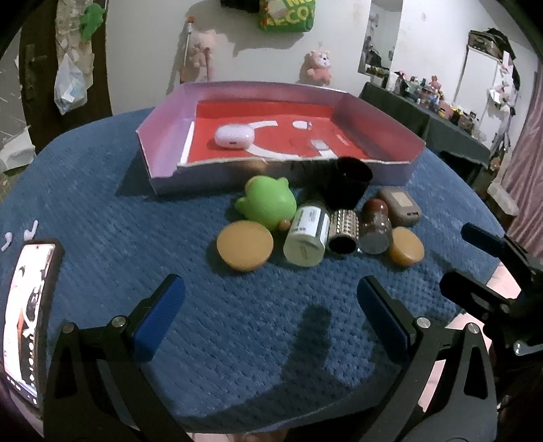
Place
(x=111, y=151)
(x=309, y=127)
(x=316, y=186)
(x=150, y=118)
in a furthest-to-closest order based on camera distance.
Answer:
(x=309, y=127)
(x=111, y=151)
(x=316, y=186)
(x=150, y=118)

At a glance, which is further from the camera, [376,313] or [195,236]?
[195,236]

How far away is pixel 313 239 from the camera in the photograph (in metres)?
0.134

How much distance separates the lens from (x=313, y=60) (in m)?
1.040

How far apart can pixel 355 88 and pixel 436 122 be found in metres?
0.712

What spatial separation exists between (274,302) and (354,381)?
7.7cm

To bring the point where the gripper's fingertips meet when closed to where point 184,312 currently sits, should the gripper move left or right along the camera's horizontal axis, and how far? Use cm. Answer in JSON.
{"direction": "left", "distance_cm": 5.3}

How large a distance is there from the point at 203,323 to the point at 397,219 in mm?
190

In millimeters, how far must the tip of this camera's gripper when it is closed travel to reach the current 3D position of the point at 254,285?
15

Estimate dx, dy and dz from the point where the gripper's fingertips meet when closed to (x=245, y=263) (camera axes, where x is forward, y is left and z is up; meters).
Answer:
(-0.001, 0.015, 0.005)

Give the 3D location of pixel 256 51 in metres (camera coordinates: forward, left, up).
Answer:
(1.012, 0.082, 1.039)

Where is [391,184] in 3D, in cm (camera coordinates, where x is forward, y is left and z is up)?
(23.9, -16.0, 4.3)

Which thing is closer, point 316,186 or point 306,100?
point 316,186

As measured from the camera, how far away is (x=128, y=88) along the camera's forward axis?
97.7 centimetres

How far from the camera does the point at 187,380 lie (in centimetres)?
8.5

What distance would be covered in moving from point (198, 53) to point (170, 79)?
27.4 cm

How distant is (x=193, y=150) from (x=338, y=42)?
1.457 metres

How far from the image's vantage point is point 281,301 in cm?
12.8

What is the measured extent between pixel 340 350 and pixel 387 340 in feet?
0.166

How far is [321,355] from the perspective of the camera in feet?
0.341

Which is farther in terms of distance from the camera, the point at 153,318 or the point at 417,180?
the point at 417,180

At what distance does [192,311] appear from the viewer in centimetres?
11.6

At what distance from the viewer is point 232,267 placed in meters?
0.133

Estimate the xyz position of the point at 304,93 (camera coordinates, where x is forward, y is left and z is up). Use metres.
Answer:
(0.339, -0.065, 0.229)

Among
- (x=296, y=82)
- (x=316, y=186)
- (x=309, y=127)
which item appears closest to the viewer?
(x=316, y=186)

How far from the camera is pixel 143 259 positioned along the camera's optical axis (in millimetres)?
135

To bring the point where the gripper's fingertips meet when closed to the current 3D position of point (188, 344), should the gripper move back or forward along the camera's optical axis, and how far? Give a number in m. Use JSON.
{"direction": "back", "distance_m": 0.030}
